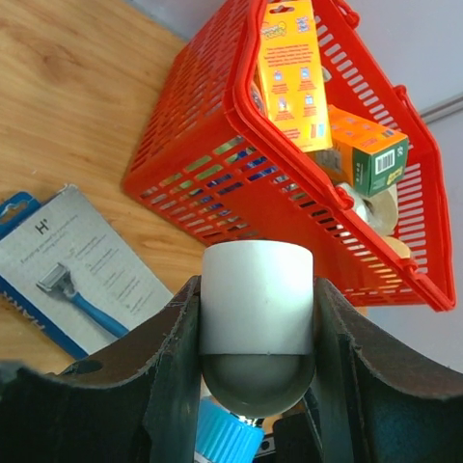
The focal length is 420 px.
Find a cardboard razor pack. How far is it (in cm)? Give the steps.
Pixel: (58, 264)
Endpoints: (18, 311), (111, 228)
Span in the image = √((111 - 18)² + (311 - 228)²) = 125 px
Physical span ≈ 11.6 cm
Depth = focal length × physical span / span in the image = 420 × 11.6 / 125 = 39.0 cm
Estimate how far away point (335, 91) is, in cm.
64.3
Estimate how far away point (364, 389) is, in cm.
6.9
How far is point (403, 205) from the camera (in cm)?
70.2
